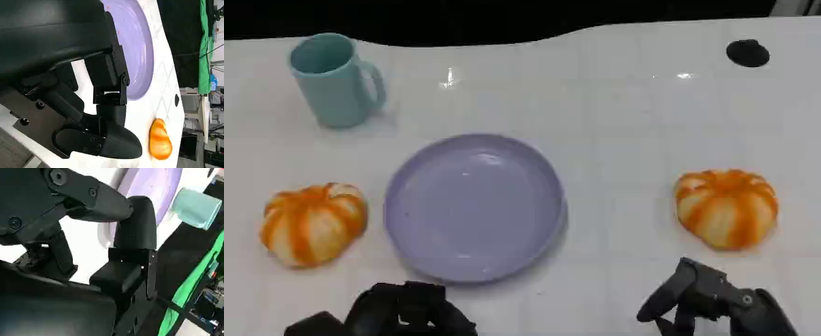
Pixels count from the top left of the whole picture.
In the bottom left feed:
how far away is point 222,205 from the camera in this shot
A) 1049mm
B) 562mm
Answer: A)
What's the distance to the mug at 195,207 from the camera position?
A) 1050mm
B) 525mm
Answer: B)
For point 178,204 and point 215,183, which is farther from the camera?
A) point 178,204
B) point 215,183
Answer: B)
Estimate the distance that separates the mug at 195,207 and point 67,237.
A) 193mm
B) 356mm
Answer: B)
